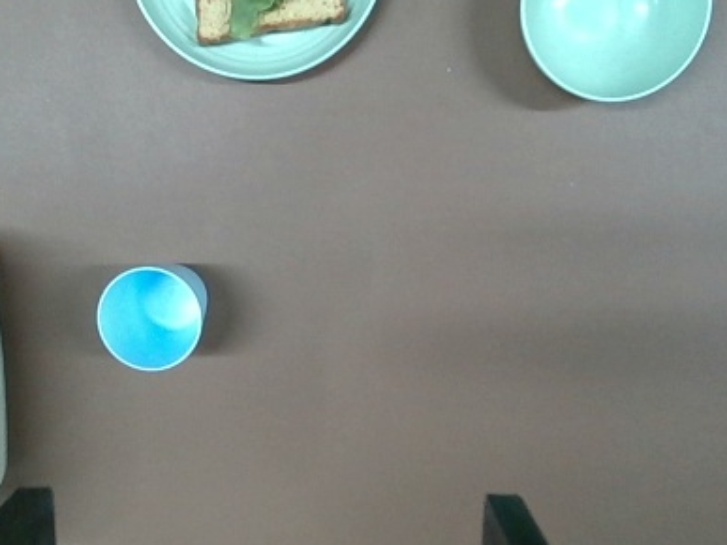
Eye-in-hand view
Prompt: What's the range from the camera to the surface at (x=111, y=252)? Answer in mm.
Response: ~593 millimeters

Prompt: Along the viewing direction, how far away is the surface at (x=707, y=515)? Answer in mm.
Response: ~650 millimeters

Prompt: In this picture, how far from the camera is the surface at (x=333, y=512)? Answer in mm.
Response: ~637 millimeters

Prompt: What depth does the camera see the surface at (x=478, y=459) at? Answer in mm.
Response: ~633 millimeters

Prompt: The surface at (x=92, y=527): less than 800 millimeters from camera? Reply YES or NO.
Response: YES

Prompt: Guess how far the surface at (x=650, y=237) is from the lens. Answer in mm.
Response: ~607 millimeters

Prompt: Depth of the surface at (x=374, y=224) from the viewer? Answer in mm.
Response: ~597 millimeters

